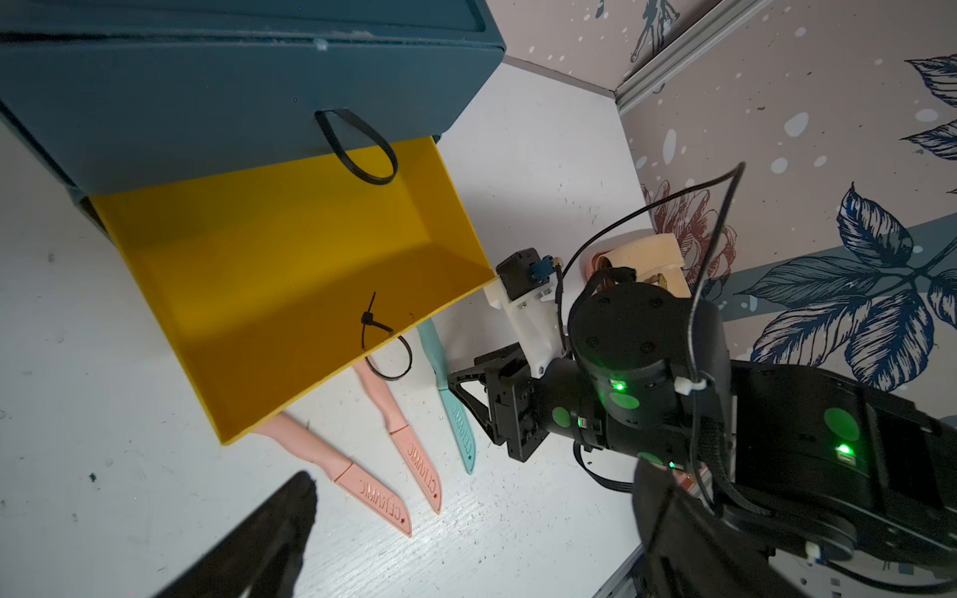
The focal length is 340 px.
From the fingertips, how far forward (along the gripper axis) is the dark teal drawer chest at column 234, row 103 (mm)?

83 millimetres

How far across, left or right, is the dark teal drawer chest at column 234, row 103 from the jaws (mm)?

left 93 millimetres

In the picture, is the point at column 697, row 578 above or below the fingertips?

below

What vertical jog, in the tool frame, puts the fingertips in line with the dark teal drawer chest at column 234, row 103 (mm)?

up 91 millimetres

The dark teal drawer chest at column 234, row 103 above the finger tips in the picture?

yes

